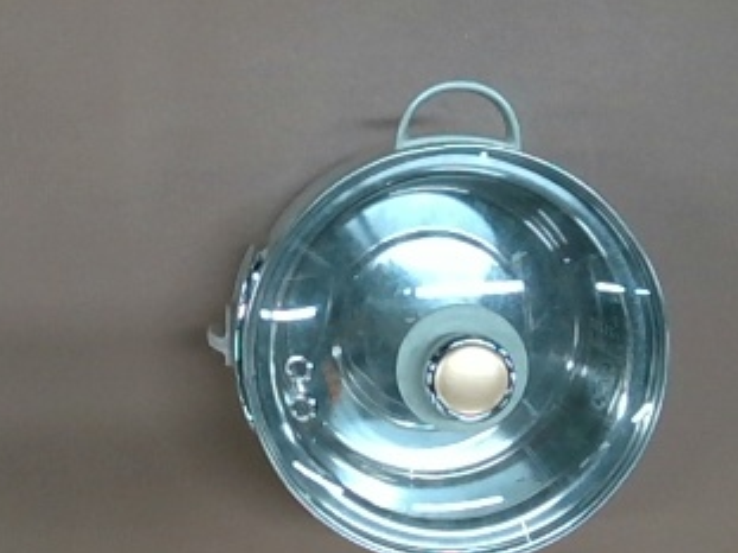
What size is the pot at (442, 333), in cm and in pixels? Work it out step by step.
Actual span ≈ 24.9 cm
Edge pixels: (302, 195), (599, 505)
Span in pixels = √((599 - 302)² + (505 - 195)²) = 429 px
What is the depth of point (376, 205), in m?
0.58
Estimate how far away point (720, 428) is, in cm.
65.5
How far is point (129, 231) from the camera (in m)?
0.64
